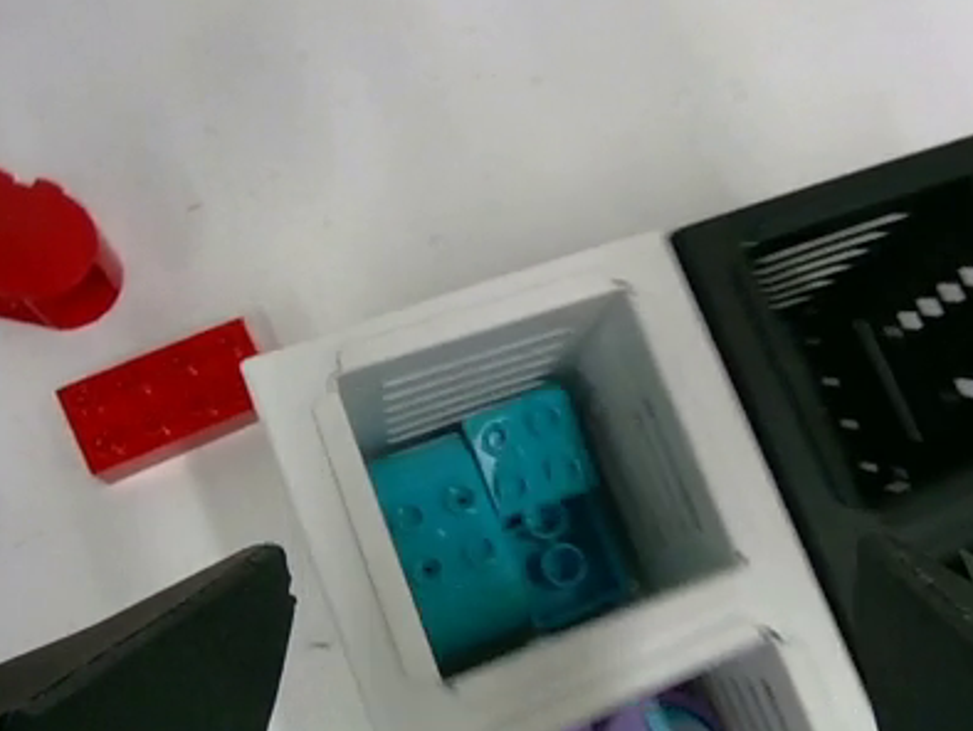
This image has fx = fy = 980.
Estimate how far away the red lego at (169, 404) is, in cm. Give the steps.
Real span ≈ 3.4 cm
Opposite edges: (150, 355), (187, 449)
Span in the image = sqrt((187 - 150)^2 + (449 - 355)^2) = 101 px
Depth = focal length * real span / span in the image = 980 * 3.4 / 101 = 33.0 cm
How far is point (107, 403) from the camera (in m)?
0.318
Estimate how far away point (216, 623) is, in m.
0.122
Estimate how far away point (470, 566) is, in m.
0.284
